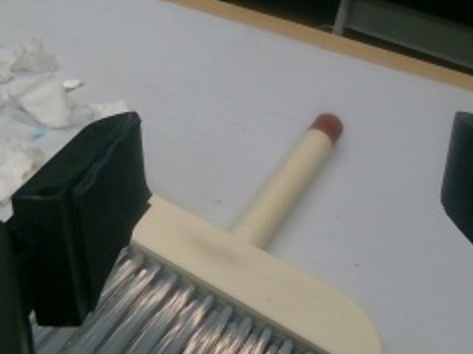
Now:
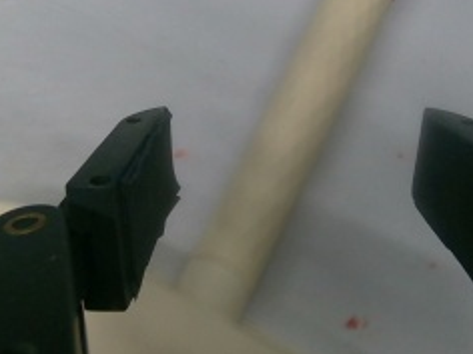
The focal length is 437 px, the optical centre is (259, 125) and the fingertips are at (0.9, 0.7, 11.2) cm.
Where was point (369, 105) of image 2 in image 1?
[321, 191]
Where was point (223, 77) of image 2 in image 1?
[243, 172]
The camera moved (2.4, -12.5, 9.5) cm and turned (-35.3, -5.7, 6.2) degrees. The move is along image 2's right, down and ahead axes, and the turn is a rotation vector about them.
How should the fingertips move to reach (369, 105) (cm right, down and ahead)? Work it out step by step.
Match in image 1: (321, 191)
Lens distortion: small
With the camera's turn undone = (321, 191) rotated by (35.3, 5.7, -6.2) degrees = (369, -108)
Shift in y = -108 - 105 = -213 px
Pixels from centre = -108 - 125 = -233 px
Depth = (focal length * move down - pixels from centre * move ahead) / shift = (437 * (-12.5) - (-233) * 9.5) / (-213) = (-5462.5 - (-2213.5)) / (-213) = -3249 / (-213) = 15.3 cm
Right of the camera = (x - centre x) * depth / focal length = (369 - 259) * 15.3 / 437 = 3.9 cm
Down from the camera = (y - centre y) * depth / focal length = (105 - 125) * 15.3 / 437 = -0.7 cm
Offset = (right, down, depth) - fingertips = (3.9, -0.7, 15.3) - (0.9, 0.7, 11.2) = (3.0, -1.4, 4.1) cm
Would the fingertips close on that exact spot? no
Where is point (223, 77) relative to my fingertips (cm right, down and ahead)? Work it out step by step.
Match in image 1: (243, 172)
Lens distortion: small
With the camera's turn undone = (243, 172) rotated by (35.3, 5.7, -6.2) degrees = (278, -120)
Shift in y = -120 - 77 = -197 px
Pixels from centre = -120 - 125 = -245 px
Depth = (focal length * move down - pixels from centre * move ahead) / shift = (437 * (-12.5) - (-245) * 9.5) / (-197) = (-5462.5 - (-2327.5)) / (-197) = -3135 / (-197) = 15.9 cm
Right of the camera = (x - centre x) * depth / focal length = (223 - 259) * 15.9 / 437 = -1.3 cm
Down from the camera = (y - centre y) * depth / focal length = (77 - 125) * 15.9 / 437 = -1.7 cm
Offset = (right, down, depth) - fingertips = (-1.3, -1.7, 15.9) - (0.9, 0.7, 11.2) = (-2.2, -2.4, 4.7) cm
Would the fingertips close on that exact spot? no
